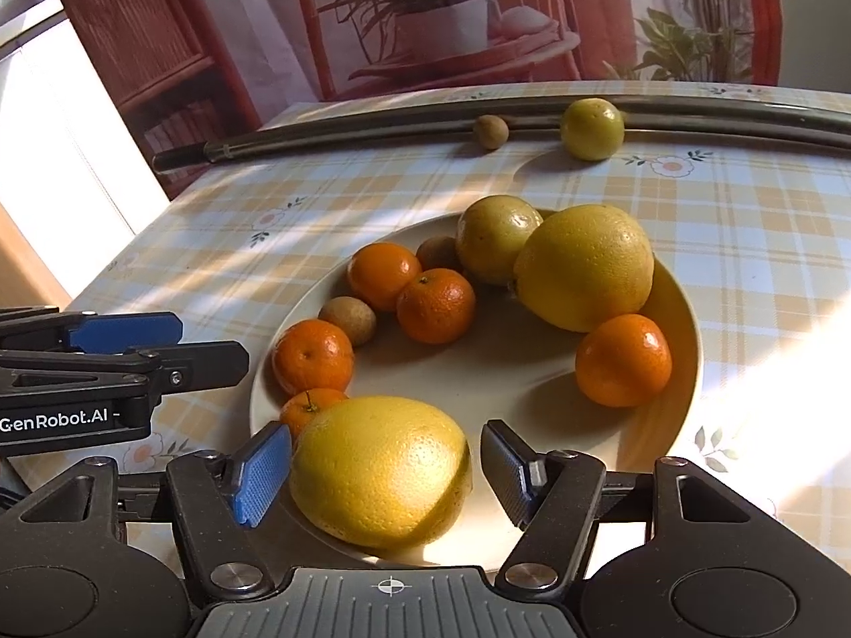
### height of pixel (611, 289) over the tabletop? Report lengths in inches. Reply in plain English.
Measured up from the tabletop, pixel (611, 289) is at 1.5 inches.

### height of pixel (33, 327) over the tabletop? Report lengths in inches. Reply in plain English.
Measured up from the tabletop, pixel (33, 327) is at 4.1 inches.

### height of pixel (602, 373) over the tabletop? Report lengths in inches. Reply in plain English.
Relative to the tabletop, the height of pixel (602, 373) is 1.0 inches.

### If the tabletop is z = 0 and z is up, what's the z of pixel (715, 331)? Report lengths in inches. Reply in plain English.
Measured up from the tabletop, pixel (715, 331) is at 0.0 inches.

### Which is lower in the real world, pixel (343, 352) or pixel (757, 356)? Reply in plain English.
Of pixel (343, 352) and pixel (757, 356), pixel (757, 356) is lower.

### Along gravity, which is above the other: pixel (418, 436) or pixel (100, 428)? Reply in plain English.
Of pixel (418, 436) and pixel (100, 428), pixel (100, 428) is higher.

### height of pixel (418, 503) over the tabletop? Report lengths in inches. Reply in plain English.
Measured up from the tabletop, pixel (418, 503) is at 2.5 inches.

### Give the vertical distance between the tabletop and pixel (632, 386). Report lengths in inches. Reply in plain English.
Pixel (632, 386) is 1.0 inches above the tabletop.

